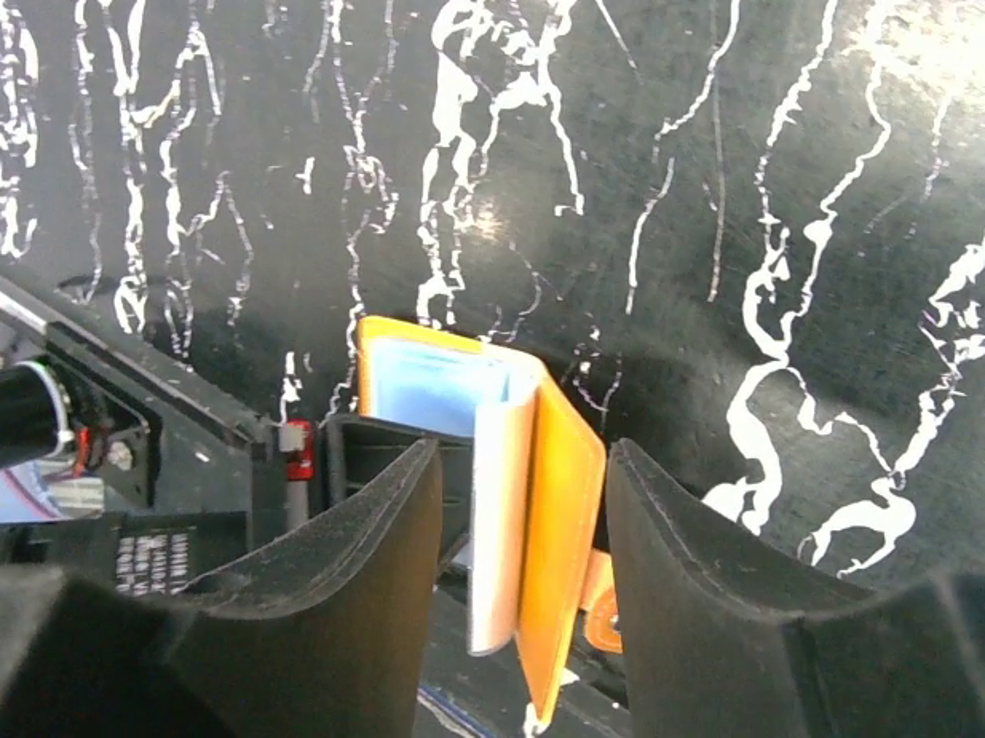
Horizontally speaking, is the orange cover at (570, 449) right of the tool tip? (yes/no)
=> yes
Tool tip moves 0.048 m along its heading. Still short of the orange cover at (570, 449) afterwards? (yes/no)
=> no
